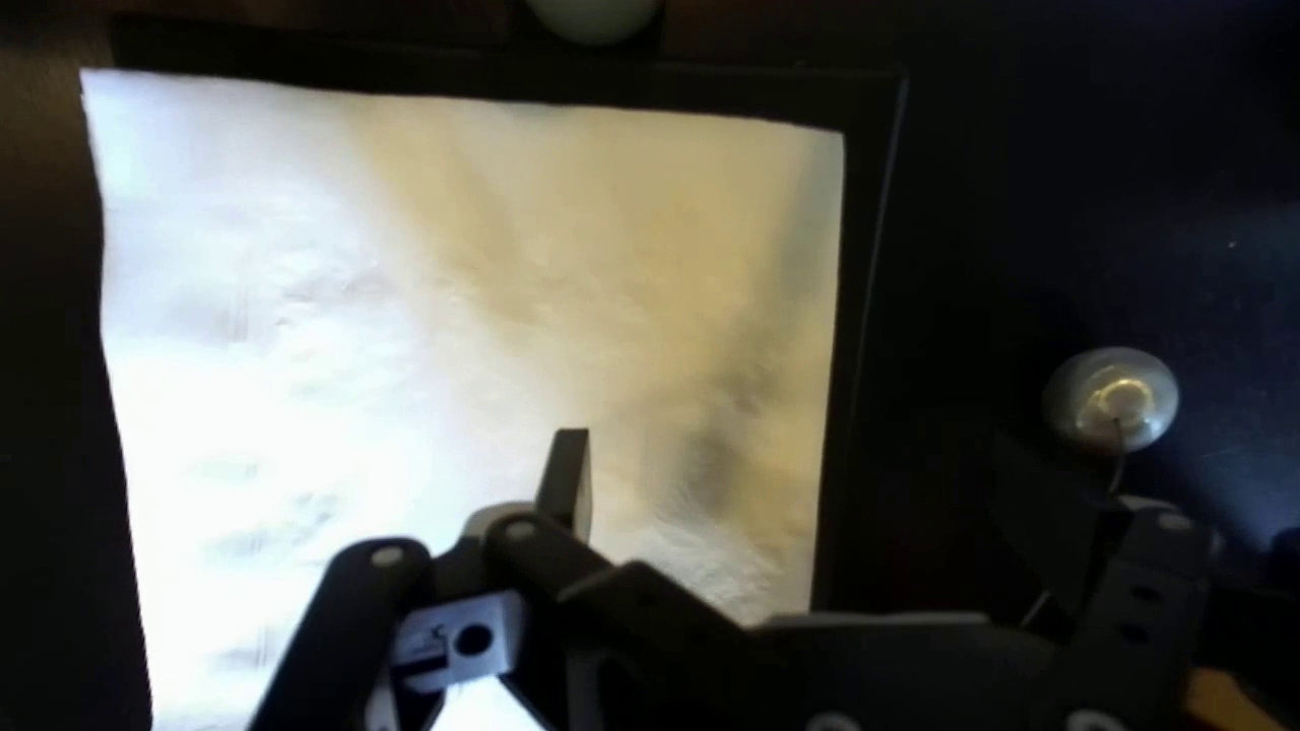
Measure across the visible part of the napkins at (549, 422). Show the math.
Physical span ≈ 16.3 cm
Endpoints: (113, 399), (823, 438)
Span in the image = √((823 − 113)² + (438 − 399)²) = 711 px
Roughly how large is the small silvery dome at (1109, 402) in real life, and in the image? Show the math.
Physical span ≈ 3.8 cm
Endpoints: (1089, 451), (1132, 348)
Span in the image = √((1132 − 1089)² + (451 − 348)²) = 112 px
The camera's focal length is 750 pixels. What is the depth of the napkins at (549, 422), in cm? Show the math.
Distance = focal length × physical span ÷ span in the image = 750 × 16.3 ÷ 711 = 17.2 cm
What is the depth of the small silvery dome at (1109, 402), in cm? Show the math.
Distance = focal length × physical span ÷ span in the image = 750 × 3.8 ÷ 112 = 25.4 cm
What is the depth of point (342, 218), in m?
0.167
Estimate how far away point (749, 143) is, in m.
0.168
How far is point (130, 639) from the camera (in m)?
0.293
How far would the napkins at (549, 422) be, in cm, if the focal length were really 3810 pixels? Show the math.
Distance = focal length × physical span ÷ span in the image = 3810 × 16.3 ÷ 711 = 87.3 cm
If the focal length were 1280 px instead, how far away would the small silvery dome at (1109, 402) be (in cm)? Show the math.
Distance = focal length × physical span ÷ span in the image = 1280 × 3.8 ÷ 112 = 43.4 cm
